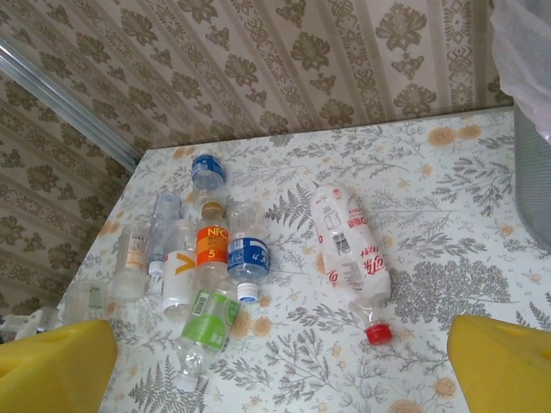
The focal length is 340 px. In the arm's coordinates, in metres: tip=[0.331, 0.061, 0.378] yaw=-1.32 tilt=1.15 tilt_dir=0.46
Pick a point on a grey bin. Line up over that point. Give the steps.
Grey bin: at (532, 150)
Going straight down, the gripper lands: below the image
Offset right in the image ≈ 0.159 m
Offset up in the image ≈ 0.190 m
Image right, in the arm's axes = (cos(yaw), sin(yaw)) = (cos(-1.32), sin(-1.32)) = (0.248, -0.969)
Image up, in the arm's axes = (-sin(yaw), cos(yaw)) = (0.969, 0.248)
Move = offset right × image right + offset up × image up = 0.159 × (0.248, -0.969) + 0.190 × (0.969, 0.248) = (0.224, -0.107) m
New position = tip + move = (0.331, 0.061) + (0.224, -0.107) = (0.555, -0.046) m
Distance to move = √(0.224² + (-0.107)²) = 0.248 m
Lined up to begin with (within 0.02 m)? 0.248 ≥ 0.02, so no
